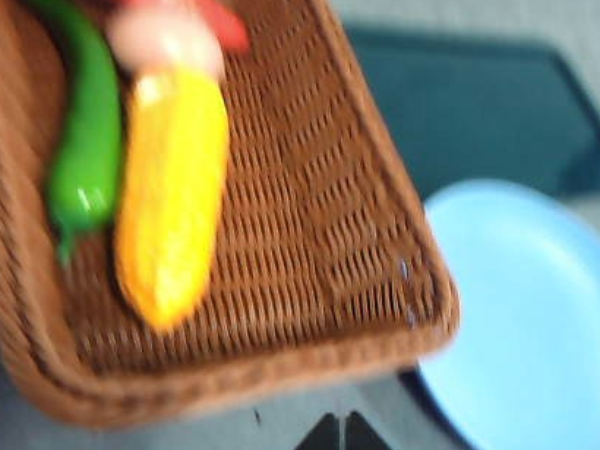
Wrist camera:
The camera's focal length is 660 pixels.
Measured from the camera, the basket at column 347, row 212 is 357 mm away.
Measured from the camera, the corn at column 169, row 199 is 289 mm away.
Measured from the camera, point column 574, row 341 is 420 mm away.
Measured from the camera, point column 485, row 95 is 528 mm away.
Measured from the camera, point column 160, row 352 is 303 mm away.
